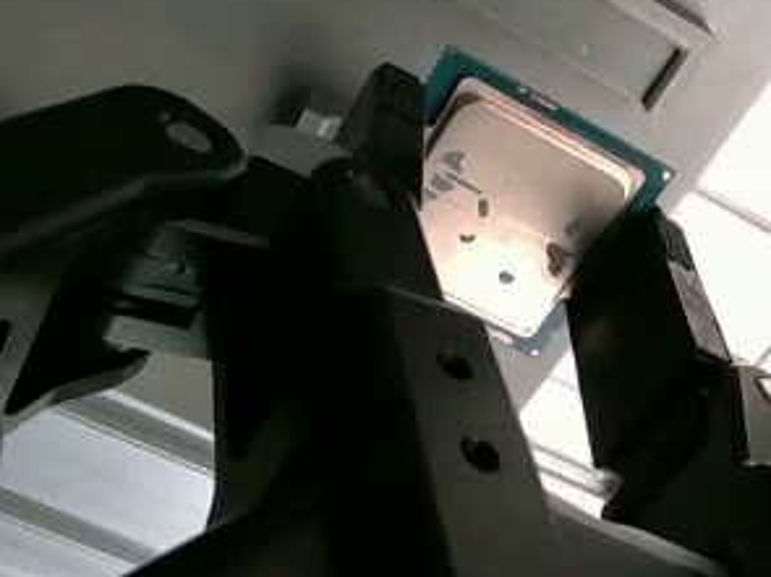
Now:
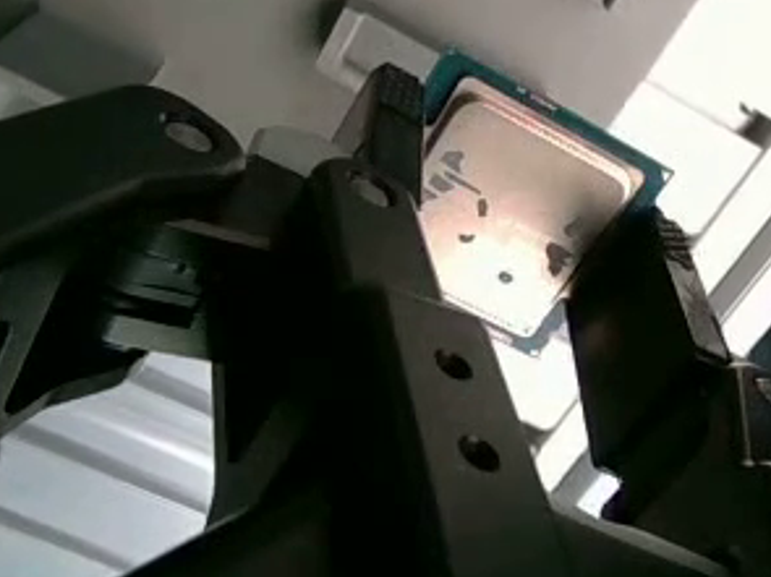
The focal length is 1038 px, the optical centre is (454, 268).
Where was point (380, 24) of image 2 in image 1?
hidden
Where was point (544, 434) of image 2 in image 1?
out of view
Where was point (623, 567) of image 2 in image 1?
on the gripper
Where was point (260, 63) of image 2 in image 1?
hidden
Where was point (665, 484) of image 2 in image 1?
on the gripper
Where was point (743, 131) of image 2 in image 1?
out of view
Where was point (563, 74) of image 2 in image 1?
hidden
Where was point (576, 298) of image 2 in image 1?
on the gripper
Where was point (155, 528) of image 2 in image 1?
out of view
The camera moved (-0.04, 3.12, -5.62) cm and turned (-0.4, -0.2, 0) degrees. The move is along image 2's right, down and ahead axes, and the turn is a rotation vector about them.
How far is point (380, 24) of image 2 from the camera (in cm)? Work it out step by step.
Same point in image 1: hidden, so can't triangulate
Depth ≈ 24.9 cm
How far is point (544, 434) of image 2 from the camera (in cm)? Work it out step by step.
Same point in image 1: out of view, so can't triangulate
Depth ≈ 33.1 cm
